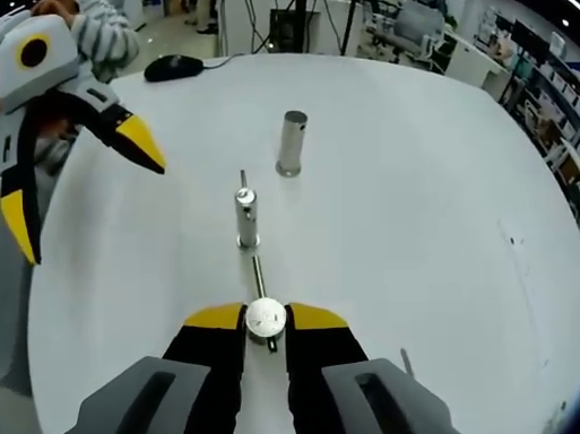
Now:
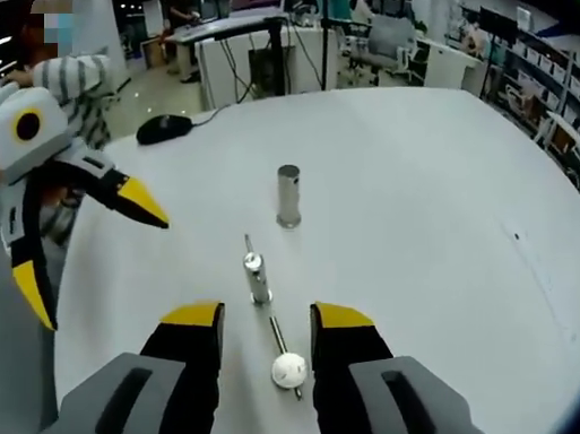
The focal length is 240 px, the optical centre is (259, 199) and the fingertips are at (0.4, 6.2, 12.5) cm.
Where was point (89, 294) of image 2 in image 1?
[75, 228]
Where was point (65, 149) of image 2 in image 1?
[69, 79]
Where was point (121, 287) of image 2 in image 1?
[108, 223]
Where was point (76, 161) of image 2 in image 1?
[79, 92]
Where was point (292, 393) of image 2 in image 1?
[264, 345]
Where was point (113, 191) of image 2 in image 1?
[112, 127]
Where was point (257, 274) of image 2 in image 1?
[247, 210]
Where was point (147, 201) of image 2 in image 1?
[145, 141]
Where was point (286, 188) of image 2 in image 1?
[291, 134]
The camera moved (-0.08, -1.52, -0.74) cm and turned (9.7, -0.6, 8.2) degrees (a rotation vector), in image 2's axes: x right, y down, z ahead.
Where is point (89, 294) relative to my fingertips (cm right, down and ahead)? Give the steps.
Match in image 1: (75, 228)
Lens distortion: too large to triangulate
Depth ≈ 19.7 cm
Right of the camera ≈ -18.4 cm
Down from the camera ≈ 10.3 cm
Offset = (right, down, depth) - fingertips = (-18.4, 10.3, 19.7) - (0.4, 6.2, 12.5) = (-18.8, 4.1, 7.2) cm
Would closing now pinch that exact spot? no
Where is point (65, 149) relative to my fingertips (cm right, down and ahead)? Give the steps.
Match in image 1: (69, 79)
Lens distortion: too large to triangulate
Depth ≈ 16.1 cm
Right of the camera ≈ -17.7 cm
Down from the camera ≈ -4.6 cm
Offset = (right, down, depth) - fingertips = (-17.7, -4.6, 16.1) - (0.4, 6.2, 12.5) = (-18.1, -10.8, 3.6) cm
Would closing now pinch that exact spot? no
